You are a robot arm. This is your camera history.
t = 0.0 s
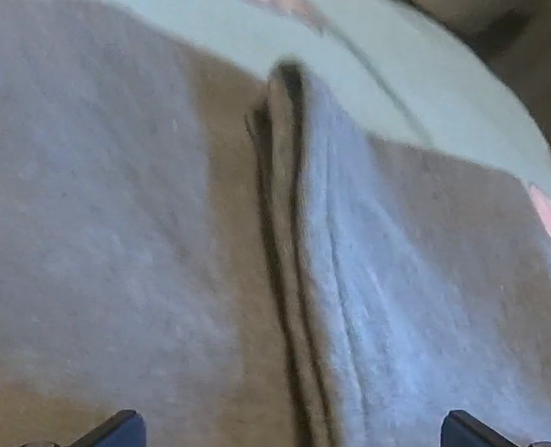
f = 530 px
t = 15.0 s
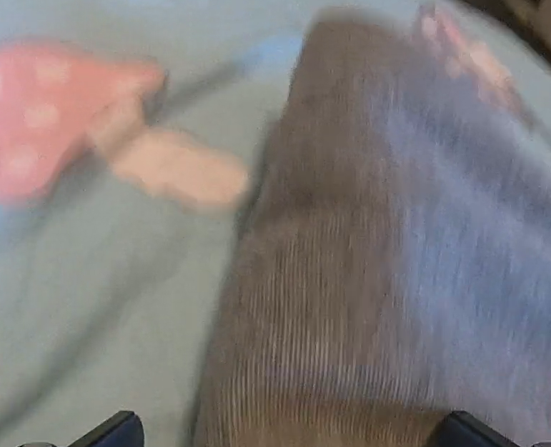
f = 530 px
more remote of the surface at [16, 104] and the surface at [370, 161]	the surface at [16, 104]
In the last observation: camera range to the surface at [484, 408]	143 mm
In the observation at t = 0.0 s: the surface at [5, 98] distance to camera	177 mm
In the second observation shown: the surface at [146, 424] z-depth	147 mm
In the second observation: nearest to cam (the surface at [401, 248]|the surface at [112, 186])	the surface at [401, 248]
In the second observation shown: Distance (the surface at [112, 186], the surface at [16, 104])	57 mm
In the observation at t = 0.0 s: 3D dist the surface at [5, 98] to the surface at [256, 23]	220 mm
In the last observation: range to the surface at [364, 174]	153 mm
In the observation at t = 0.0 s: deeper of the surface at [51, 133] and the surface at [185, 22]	the surface at [185, 22]
